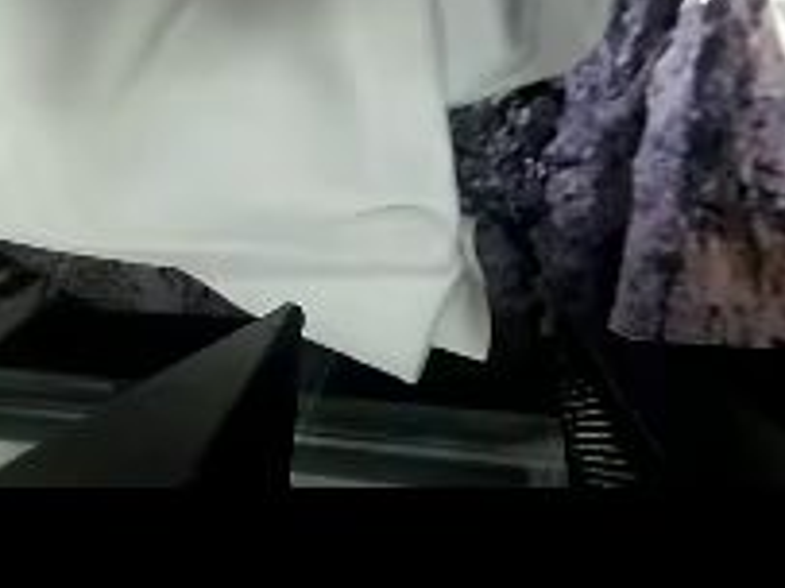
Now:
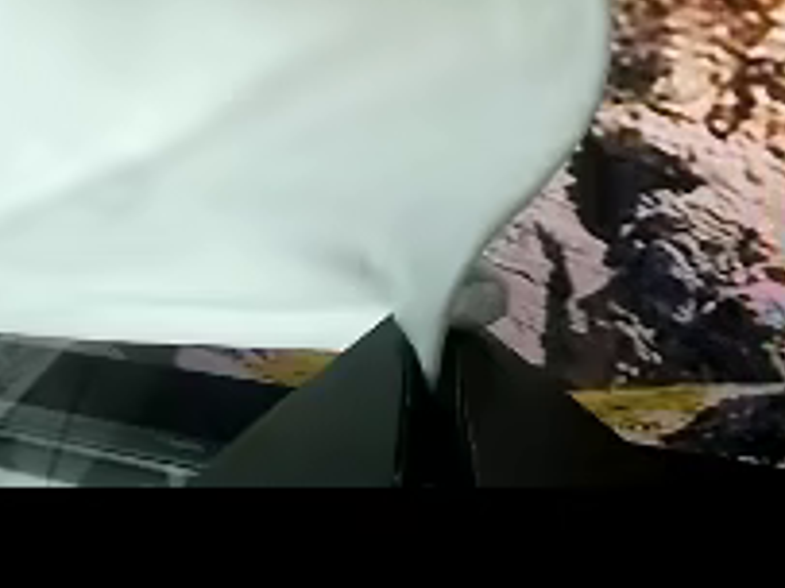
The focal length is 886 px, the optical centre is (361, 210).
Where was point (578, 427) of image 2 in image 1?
on the gripper
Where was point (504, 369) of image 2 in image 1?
on the gripper
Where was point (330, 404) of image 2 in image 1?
on the gripper
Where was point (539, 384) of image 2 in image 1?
on the gripper
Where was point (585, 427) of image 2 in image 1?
on the gripper
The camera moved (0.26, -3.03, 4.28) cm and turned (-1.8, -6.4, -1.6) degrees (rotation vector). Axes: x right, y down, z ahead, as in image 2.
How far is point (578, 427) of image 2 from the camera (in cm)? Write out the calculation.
Match in image 1: it moves with the camera, so can't triangulate
Estimated depth ~ 11.7 cm
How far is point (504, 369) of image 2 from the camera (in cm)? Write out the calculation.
Match in image 1: it moves with the camera, so can't triangulate
Estimated depth ~ 13.9 cm
